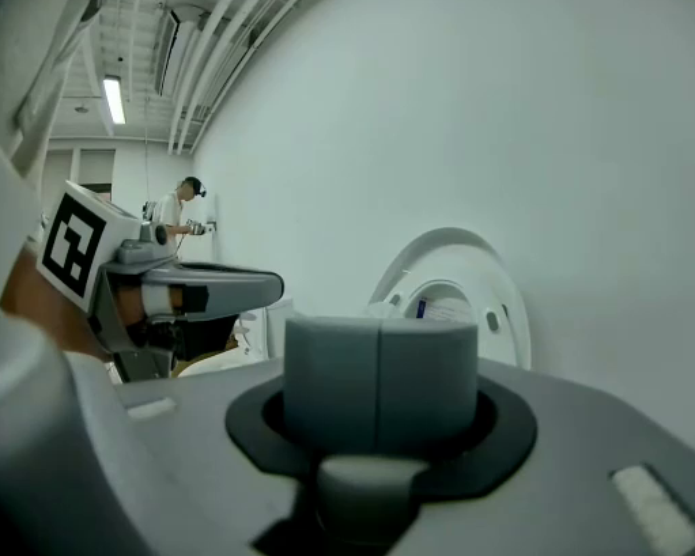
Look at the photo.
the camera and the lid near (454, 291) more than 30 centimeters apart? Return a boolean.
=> True
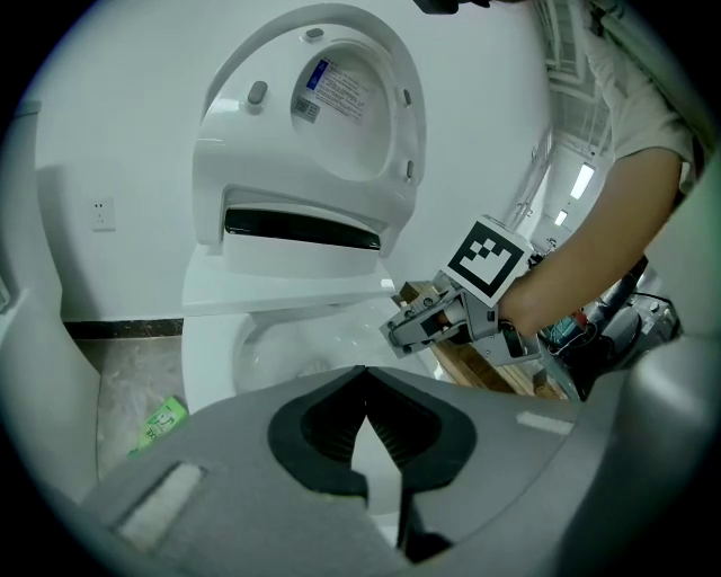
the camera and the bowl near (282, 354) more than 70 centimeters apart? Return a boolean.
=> False
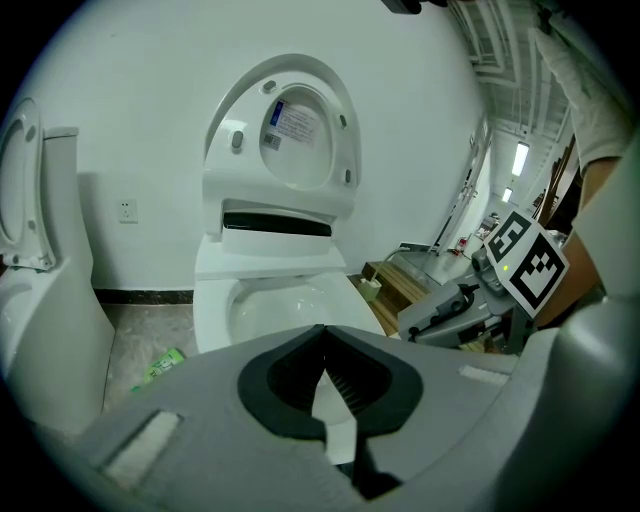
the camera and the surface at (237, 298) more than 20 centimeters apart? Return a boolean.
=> True
